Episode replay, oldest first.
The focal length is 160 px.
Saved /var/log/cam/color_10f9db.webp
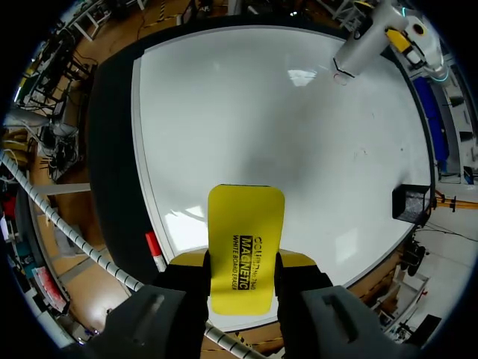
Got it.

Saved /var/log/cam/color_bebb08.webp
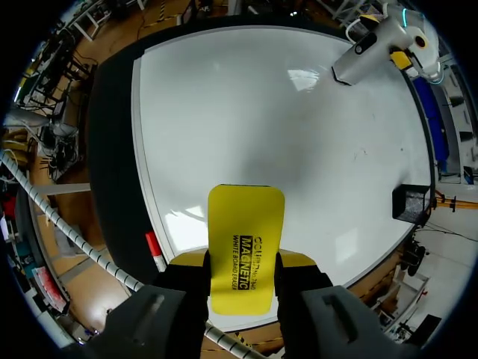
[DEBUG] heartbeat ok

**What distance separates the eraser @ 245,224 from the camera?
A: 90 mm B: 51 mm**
A

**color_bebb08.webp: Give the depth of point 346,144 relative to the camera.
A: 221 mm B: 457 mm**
A

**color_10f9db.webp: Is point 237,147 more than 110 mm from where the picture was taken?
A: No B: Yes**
B

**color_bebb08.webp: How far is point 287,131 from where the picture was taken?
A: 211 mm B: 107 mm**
A

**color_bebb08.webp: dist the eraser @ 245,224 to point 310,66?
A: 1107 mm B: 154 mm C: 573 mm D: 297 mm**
D

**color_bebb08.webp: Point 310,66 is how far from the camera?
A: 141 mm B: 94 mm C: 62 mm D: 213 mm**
D

